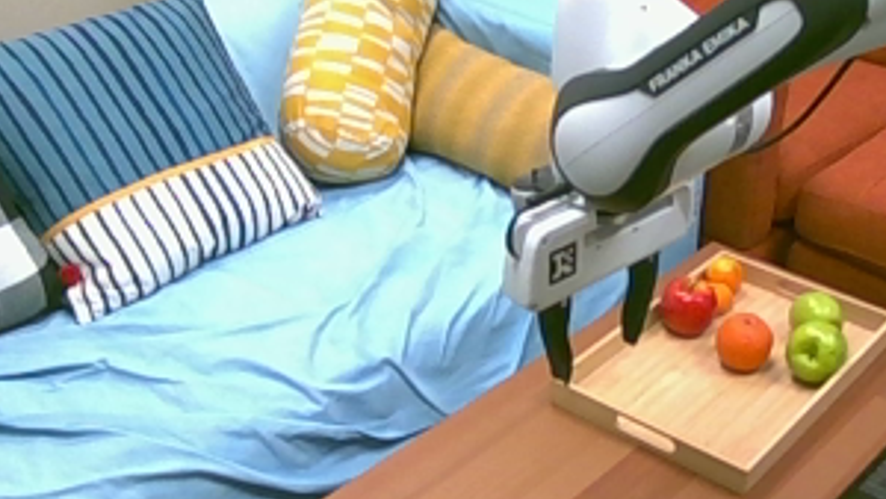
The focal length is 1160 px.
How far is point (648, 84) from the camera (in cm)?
73.6
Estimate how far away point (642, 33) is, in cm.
84.6
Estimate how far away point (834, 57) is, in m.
0.69
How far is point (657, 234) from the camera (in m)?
1.01
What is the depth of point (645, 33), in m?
0.84
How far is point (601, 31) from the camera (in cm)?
84.8
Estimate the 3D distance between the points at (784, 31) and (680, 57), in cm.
7.0
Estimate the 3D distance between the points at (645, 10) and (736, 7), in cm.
16.6
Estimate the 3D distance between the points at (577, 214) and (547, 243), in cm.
3.6
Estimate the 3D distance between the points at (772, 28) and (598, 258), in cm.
32.8
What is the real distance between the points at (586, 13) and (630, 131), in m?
0.14
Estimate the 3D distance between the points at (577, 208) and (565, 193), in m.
0.02
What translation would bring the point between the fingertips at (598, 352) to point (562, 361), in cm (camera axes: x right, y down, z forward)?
-3.2, 0.7, -4.2
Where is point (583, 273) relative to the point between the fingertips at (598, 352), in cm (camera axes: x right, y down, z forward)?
-1.4, -6.7, -9.5
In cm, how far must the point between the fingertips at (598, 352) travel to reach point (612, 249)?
11.9
